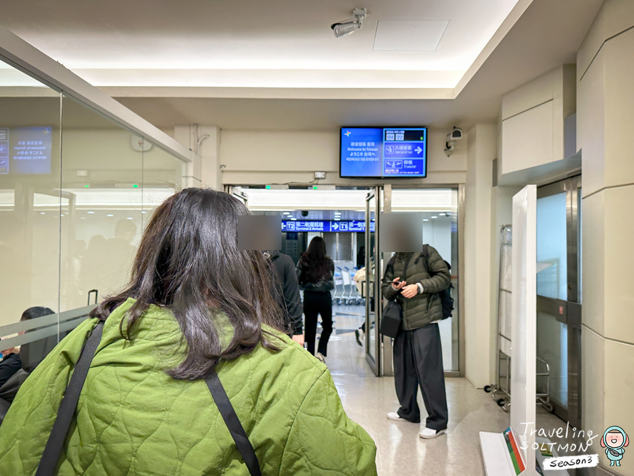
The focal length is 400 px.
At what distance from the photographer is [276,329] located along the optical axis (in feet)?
2.69

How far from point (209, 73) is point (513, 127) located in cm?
265

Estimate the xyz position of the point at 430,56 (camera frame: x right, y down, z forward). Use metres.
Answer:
(0.95, -1.51, 3.33)

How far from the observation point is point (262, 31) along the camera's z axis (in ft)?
9.52

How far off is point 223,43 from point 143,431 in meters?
3.12

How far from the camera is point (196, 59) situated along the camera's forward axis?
11.2ft

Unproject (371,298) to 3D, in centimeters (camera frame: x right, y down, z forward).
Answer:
(62, 69, 455)

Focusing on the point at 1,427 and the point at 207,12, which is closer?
the point at 1,427

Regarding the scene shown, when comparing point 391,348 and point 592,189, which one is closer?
point 592,189

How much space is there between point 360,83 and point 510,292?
2272 millimetres

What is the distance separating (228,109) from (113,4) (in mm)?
1282

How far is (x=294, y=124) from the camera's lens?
163 inches

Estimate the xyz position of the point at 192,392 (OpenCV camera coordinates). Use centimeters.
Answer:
(-20, 24, 63)

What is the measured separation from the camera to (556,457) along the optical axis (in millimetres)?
2357

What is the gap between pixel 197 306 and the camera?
704mm

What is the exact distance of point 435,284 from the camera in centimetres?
290

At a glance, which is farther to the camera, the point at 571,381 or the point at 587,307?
the point at 571,381

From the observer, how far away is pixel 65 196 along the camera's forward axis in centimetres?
204

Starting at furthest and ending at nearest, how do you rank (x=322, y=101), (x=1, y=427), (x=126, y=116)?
(x=322, y=101) → (x=126, y=116) → (x=1, y=427)

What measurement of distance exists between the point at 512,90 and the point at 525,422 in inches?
99.8

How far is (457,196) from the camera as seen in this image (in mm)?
4320

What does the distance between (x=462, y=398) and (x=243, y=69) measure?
3566mm

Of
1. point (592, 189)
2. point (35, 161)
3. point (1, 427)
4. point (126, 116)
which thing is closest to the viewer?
point (1, 427)
